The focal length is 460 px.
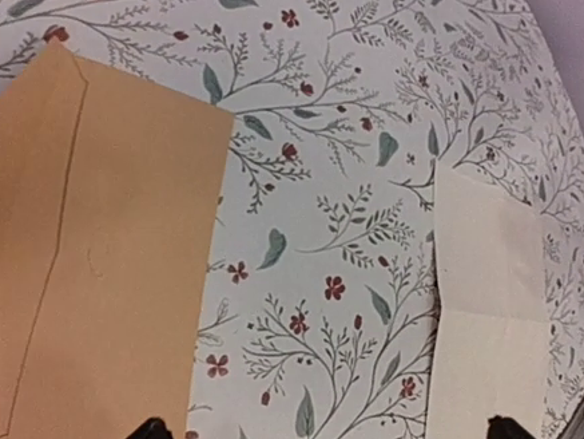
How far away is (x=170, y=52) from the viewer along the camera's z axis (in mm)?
266

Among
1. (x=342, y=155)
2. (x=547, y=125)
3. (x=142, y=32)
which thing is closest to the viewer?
(x=142, y=32)

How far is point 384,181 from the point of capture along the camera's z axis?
33.7 cm

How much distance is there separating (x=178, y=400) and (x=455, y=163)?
0.302 m

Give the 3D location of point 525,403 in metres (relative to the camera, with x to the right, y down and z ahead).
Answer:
(0.226, 0.183, 0.381)

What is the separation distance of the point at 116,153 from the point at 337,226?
5.90 inches

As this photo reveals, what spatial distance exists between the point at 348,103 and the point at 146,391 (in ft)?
0.795

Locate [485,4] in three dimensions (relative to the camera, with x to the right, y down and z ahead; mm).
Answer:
(247, -279, 507)

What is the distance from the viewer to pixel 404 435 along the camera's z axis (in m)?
0.297

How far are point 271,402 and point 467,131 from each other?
1.010ft

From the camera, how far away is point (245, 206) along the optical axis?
272mm

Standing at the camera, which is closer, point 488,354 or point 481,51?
point 488,354

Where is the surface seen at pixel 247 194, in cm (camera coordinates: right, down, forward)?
(-2.7, -1.5, 27.5)

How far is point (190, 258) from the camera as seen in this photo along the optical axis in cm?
24.8

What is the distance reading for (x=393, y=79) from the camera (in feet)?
1.212

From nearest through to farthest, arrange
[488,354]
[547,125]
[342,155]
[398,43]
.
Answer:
[342,155] → [488,354] → [398,43] → [547,125]

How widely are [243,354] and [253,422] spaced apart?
0.133ft

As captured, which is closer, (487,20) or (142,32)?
(142,32)

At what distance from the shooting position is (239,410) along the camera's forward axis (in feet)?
0.796

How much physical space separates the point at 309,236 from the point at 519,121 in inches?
13.31

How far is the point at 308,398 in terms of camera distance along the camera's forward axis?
266 mm

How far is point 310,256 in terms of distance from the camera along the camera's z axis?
28.9 centimetres

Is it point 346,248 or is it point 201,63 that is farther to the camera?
point 346,248
